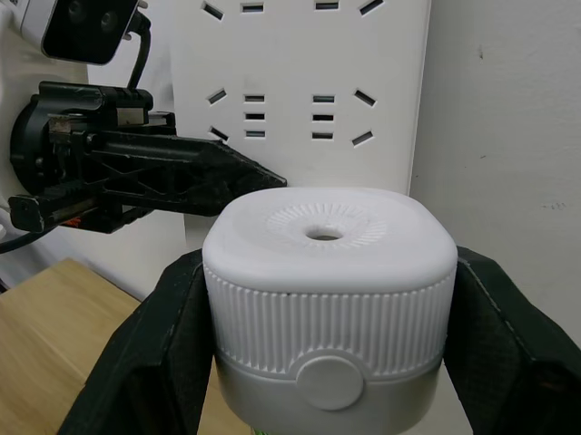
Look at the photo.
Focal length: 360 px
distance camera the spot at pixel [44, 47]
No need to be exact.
11 cm.
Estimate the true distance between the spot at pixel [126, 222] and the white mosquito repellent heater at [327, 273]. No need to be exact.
10 cm.
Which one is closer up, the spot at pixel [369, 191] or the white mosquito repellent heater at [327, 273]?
The white mosquito repellent heater at [327, 273].
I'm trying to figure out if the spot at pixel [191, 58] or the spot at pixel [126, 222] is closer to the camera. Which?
The spot at pixel [191, 58].
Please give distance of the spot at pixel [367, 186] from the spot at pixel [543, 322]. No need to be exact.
7 cm.
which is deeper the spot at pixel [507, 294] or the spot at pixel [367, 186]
The spot at pixel [367, 186].
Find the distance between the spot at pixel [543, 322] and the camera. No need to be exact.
6 cm.
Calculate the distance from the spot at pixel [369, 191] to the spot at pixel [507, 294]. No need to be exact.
5 cm.
